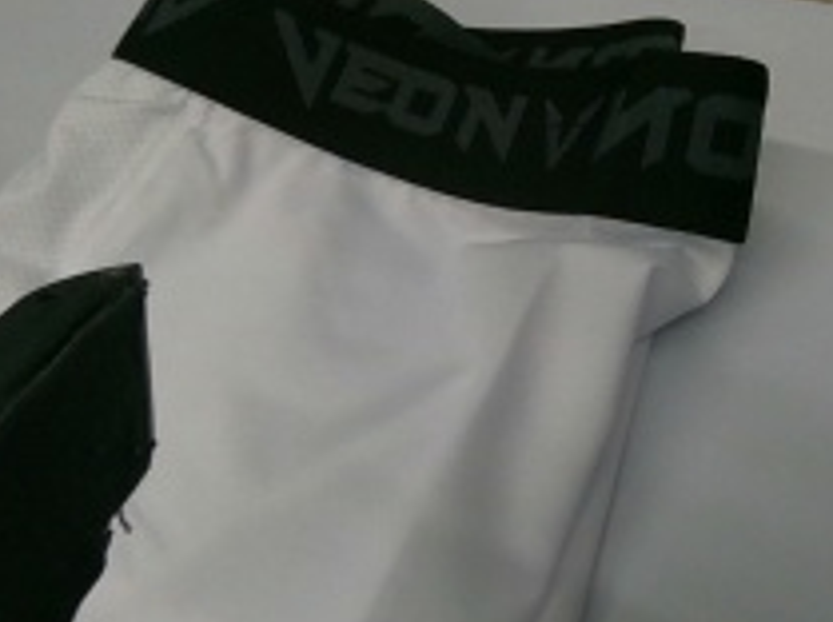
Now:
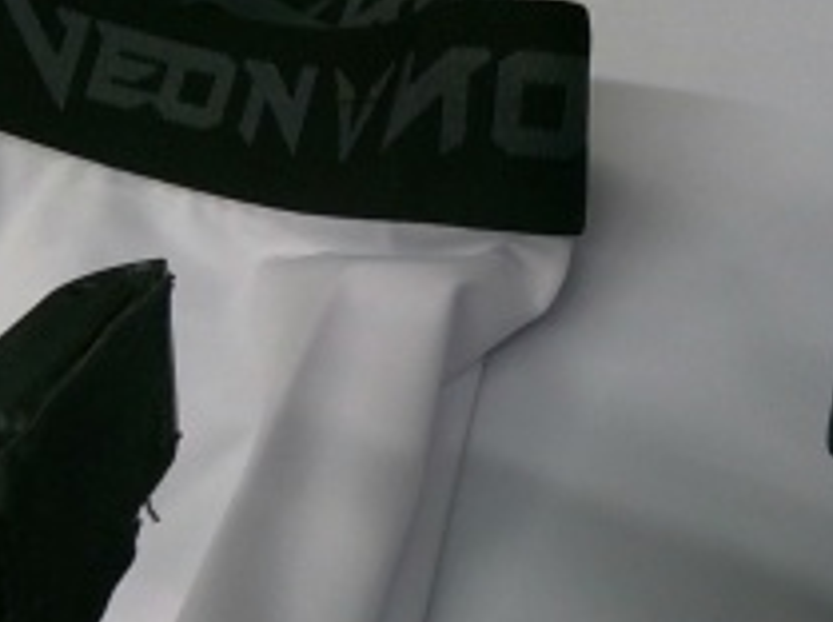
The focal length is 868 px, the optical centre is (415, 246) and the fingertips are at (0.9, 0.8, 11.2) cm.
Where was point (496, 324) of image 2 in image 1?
[668, 307]
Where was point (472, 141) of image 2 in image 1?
[669, 160]
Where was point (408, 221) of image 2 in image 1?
[610, 217]
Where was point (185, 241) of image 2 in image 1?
[400, 223]
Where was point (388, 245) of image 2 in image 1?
[589, 235]
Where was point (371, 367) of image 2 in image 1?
[579, 326]
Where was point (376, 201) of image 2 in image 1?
[585, 200]
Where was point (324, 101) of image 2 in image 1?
[533, 123]
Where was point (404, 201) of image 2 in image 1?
[609, 201]
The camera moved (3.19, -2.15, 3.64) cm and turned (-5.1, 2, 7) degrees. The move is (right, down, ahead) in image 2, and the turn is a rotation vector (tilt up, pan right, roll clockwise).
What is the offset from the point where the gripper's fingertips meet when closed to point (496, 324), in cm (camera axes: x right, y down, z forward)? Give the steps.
Match in image 1: (668, 307)
Lens distortion: small
Without the rotation = (668, 307) rotated by (5.1, -2, -7) degrees = (636, 200)
Disparity in x = 636 - 496 = 140 px
Pixels from centre = 636 - 415 = 221 px
Depth = (focal length · move right - pixels from centre · move ahead) / disparity = (868 · 3.19 - 221 · 3.64) / 140 = (2768.92 - 804.44) / 140 = 1964.48 / 140 = 14.0 cm
Right of the camera = (x - centre x) · depth / focal length = (496 - 415) · 14.0 / 868 = 1.3 cm
Down from the camera = (y - centre y) · depth / focal length = (324 - 246) · 14.0 / 868 = 1.3 cm
Offset = (right, down, depth) - fingertips = (1.3, 1.3, 14.0) - (0.9, 0.8, 11.2) = (0.4, 0.5, 2.8) cm
Between the fingers? no
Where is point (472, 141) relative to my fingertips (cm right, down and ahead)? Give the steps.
Match in image 1: (669, 160)
Lens distortion: small
Without the rotation = (669, 160) rotated by (5.1, -2, -7) degrees = (623, 54)
Disparity in x = 623 - 472 = 151 px
Pixels from centre = 623 - 415 = 208 px
Depth = (focal length · move right - pixels from centre · move ahead) / disparity = (868 · 3.19 - 208 · 3.64) / 151 = (2768.92 - 757.12) / 151 = 2011.8 / 151 = 13.3 cm
Right of the camera = (x - centre x) · depth / focal length = (472 - 415) · 13.3 / 868 = 0.9 cm
Down from the camera = (y - centre y) · depth / focal length = (141 - 246) · 13.3 / 868 = -1.6 cm
Offset = (right, down, depth) - fingertips = (0.9, -1.6, 13.3) - (0.9, 0.8, 11.2) = (0.0, -2.4, 2.1) cm
Between the fingers? no
